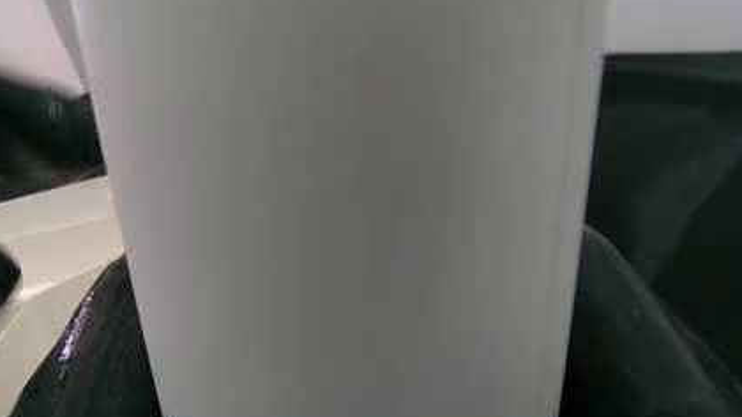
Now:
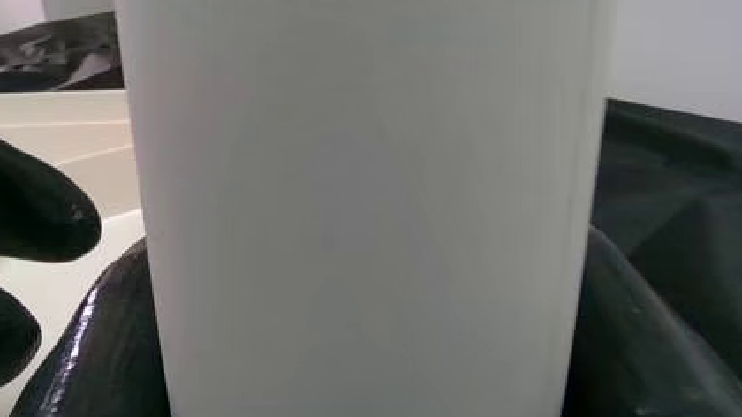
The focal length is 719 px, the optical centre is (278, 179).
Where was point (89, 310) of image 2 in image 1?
on the gripper
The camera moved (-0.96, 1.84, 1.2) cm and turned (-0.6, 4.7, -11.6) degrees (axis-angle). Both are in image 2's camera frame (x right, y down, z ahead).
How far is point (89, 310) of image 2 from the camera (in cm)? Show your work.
In image 1: it moves with the camera, so can't triangulate
Estimated depth ≈ 7.1 cm
